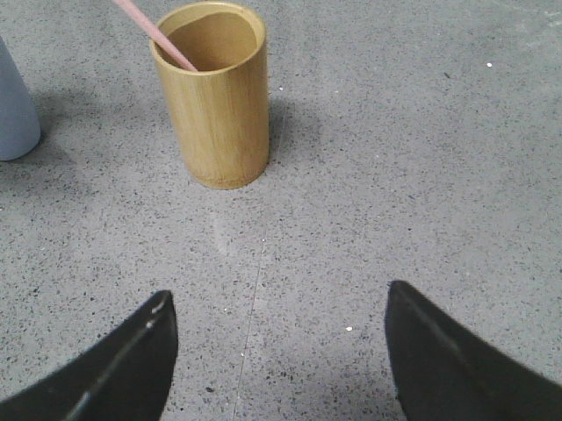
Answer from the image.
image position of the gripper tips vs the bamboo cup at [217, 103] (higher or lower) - Lower.
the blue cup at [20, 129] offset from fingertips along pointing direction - 27.6 centimetres.
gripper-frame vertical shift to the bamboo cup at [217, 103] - Up 2.9 centimetres.
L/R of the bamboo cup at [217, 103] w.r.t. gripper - Left.
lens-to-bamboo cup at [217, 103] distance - 29.8 centimetres.
